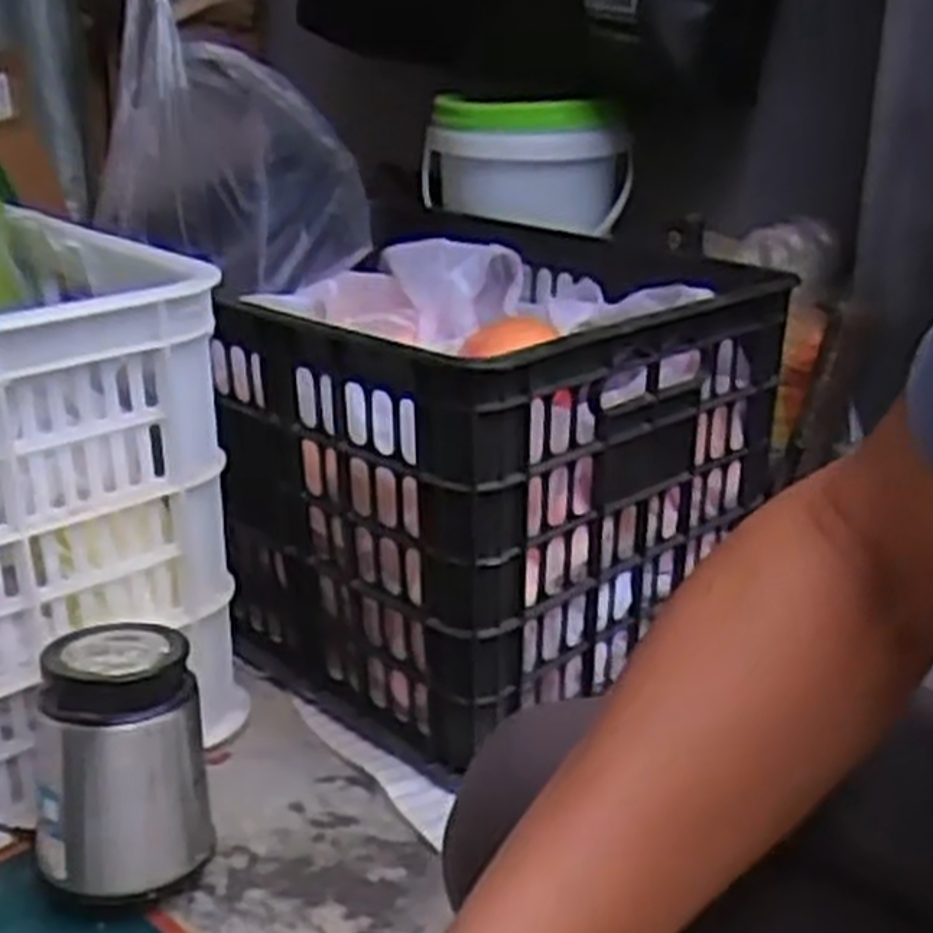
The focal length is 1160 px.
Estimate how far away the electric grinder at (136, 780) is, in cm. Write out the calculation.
Edges: (129, 621), (127, 902)
Actual span ≈ 15.8 cm
Span in the image = √((129 − 127)² + (902 − 621)²) = 281 px
Distance from the camera = focal length × actual span ÷ span in the image = 1160 × 15.8 ÷ 281 = 65.2 cm
